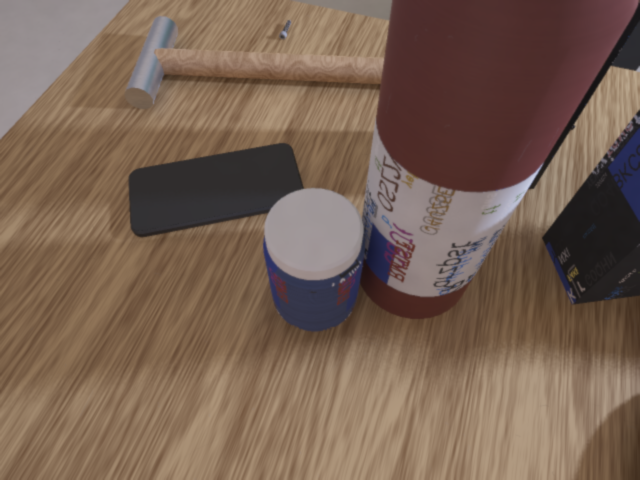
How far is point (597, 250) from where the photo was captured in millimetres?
322

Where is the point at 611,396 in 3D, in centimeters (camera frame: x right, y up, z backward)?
(19.9, -10.7, -32.5)

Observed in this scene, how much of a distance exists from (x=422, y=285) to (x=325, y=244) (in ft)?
0.245

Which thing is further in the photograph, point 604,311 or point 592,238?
point 604,311

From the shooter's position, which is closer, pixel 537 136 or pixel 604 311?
pixel 537 136

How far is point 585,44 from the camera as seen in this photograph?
157mm

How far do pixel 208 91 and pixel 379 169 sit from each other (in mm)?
293

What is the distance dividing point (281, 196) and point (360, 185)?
0.071 meters

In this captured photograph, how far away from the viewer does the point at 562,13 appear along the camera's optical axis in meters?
0.150

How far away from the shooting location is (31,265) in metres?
0.377

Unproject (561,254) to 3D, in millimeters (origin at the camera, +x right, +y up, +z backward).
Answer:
(185, -11, -365)

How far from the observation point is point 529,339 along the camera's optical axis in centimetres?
34.6

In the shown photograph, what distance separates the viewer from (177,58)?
47.2 cm

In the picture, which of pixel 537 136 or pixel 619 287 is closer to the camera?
pixel 537 136

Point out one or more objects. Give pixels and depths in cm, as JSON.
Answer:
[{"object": "phone", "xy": [211, 189], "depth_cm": 40.6}]

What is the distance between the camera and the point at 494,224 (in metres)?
0.254

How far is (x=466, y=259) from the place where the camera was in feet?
0.921

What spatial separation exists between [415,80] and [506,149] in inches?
1.88
